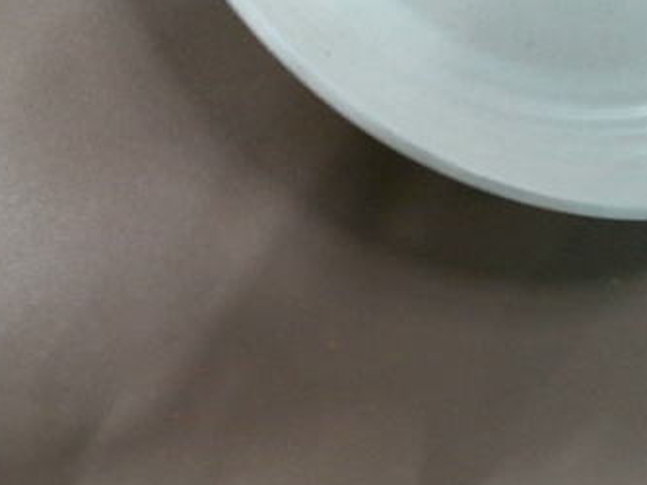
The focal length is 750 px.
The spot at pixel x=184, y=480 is 0.00 metres above the table.
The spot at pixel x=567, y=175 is 0.02 metres above the table.
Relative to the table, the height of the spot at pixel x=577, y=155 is 0.02 metres.
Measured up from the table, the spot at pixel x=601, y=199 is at 0.03 metres.
